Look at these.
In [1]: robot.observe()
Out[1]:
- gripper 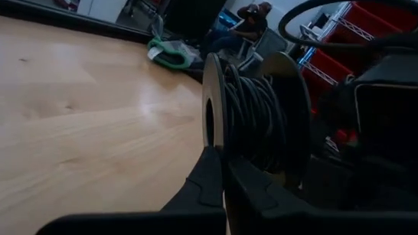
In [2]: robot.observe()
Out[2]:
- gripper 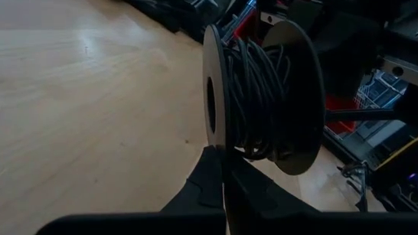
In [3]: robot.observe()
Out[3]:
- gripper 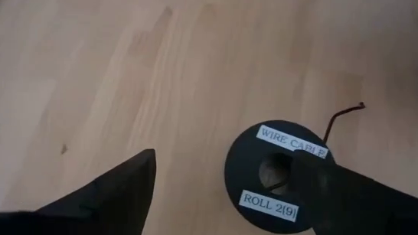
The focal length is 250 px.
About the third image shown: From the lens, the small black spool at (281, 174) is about 6.1in away.
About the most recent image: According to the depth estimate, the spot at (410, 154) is 7.0in from the camera.
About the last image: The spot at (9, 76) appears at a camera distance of 9.1in.
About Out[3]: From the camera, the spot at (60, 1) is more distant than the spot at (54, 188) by 2.4in.
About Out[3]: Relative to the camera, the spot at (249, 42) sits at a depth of 8.5in.
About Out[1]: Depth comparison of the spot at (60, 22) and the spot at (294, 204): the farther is the spot at (60, 22).
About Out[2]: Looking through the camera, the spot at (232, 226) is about 3.4in away.
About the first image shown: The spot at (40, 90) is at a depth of 8.1in.
